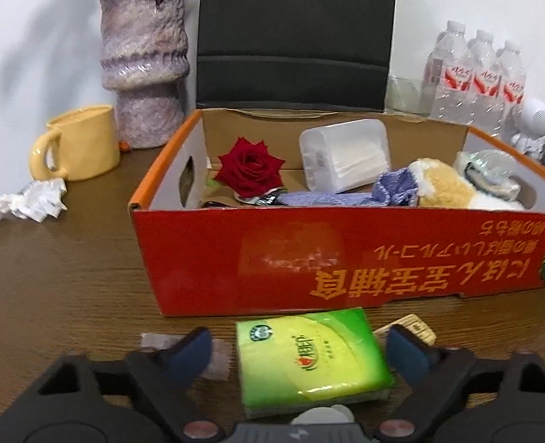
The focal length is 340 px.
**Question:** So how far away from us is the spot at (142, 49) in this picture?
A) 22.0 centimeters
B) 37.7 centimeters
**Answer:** B

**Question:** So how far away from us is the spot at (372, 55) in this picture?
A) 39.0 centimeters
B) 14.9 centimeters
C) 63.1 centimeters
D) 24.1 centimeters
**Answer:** A

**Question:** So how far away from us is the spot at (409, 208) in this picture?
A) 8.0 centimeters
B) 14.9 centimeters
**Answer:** B

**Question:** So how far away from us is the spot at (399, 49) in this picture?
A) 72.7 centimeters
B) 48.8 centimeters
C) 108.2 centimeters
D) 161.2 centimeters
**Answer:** B

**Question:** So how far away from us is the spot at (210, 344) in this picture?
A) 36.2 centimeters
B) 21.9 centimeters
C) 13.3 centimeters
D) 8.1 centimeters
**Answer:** C

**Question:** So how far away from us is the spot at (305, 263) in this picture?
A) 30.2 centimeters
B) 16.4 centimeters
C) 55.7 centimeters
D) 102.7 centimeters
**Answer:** B

